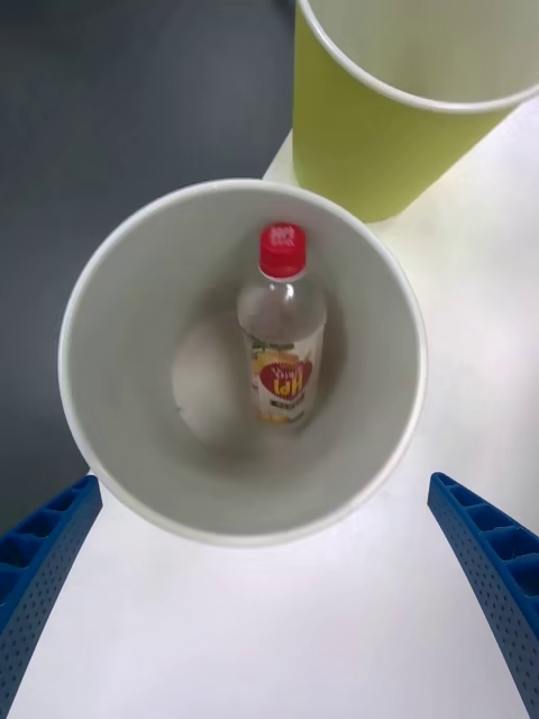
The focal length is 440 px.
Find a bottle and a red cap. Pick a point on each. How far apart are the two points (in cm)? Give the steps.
Bottle: at (283, 318), depth ≈ 31.1 cm
Red cap: at (281, 251), depth ≈ 27.3 cm
Offset across the image ≈ 3.8 cm
Depth offset = 31.1 − 27.3 = 3.8 cm
Straight-line distance = √(offset across the image² + depth offset²) = √(3.8² + 3.8²) = 5.4 cm
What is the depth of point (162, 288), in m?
0.33
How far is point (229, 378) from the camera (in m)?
0.45
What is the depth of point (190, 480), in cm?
32.4
